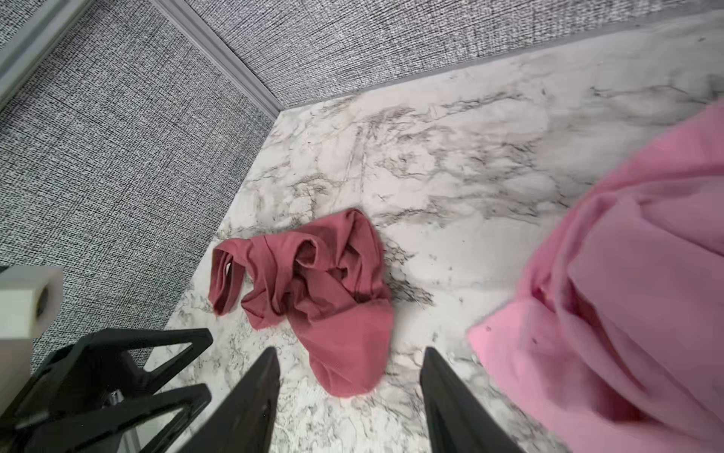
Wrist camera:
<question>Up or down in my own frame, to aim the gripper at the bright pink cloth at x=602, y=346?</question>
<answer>Down.</answer>
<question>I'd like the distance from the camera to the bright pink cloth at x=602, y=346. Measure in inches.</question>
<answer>5.3 in.</answer>
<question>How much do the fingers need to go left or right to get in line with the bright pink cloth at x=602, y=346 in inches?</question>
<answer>Right by 5.3 in.</answer>
